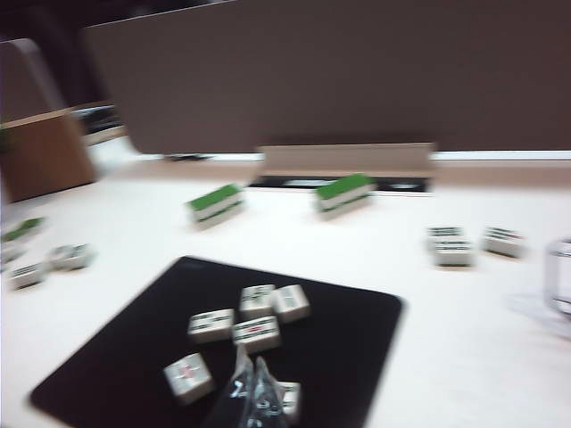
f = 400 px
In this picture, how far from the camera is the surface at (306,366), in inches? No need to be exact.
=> 17in
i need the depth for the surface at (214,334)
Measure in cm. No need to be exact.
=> 47cm
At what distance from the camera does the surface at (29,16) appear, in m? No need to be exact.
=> 1.19m
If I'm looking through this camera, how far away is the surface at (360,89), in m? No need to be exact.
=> 0.77m
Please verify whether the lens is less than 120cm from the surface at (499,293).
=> Yes
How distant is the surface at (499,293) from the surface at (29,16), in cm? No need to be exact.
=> 141cm
